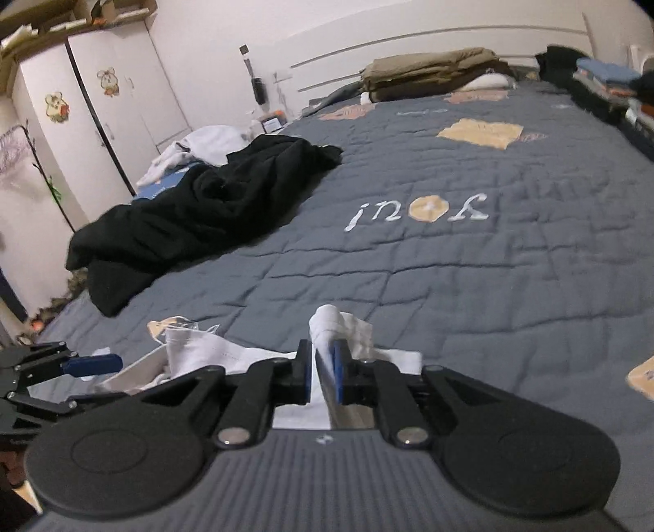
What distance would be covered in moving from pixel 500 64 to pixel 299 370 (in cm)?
152.4

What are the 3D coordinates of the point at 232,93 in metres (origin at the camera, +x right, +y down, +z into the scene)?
(-0.659, -1.302, 1.850)

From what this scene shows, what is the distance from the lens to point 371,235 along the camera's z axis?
39.9cm

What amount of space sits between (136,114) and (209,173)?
2.026 meters

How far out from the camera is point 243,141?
114.0 cm

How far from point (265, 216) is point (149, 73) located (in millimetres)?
2342

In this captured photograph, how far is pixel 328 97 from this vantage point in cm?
143.2

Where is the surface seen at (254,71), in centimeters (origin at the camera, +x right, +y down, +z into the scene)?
(-46.7, -135.7, 167.6)

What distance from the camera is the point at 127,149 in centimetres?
170.5

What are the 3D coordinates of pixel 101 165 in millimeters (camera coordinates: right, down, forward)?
(-1512, -741, 1567)

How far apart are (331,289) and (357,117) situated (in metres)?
0.947

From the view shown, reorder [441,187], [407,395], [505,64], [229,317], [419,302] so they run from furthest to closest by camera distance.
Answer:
1. [505,64]
2. [441,187]
3. [229,317]
4. [419,302]
5. [407,395]

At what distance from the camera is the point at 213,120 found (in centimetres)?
207.3

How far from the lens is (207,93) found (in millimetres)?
1917

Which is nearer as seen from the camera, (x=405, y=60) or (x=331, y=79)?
(x=405, y=60)

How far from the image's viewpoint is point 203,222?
0.445 meters

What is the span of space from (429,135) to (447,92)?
0.606 m

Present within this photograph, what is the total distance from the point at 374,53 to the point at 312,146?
118.1 cm

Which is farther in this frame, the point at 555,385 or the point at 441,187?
the point at 441,187

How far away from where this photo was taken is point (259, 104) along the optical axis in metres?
1.824

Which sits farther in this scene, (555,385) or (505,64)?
(505,64)

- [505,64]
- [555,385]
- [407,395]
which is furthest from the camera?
[505,64]

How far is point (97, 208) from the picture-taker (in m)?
1.595
